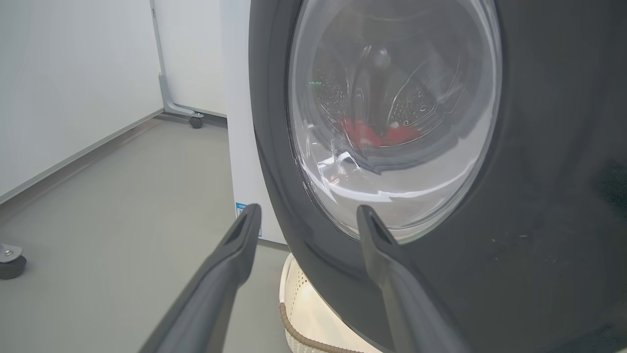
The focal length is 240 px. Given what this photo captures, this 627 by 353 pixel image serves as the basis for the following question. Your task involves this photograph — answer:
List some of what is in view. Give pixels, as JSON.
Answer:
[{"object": "clothes", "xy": [365, 132]}]

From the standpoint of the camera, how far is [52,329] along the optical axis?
15.41 inches
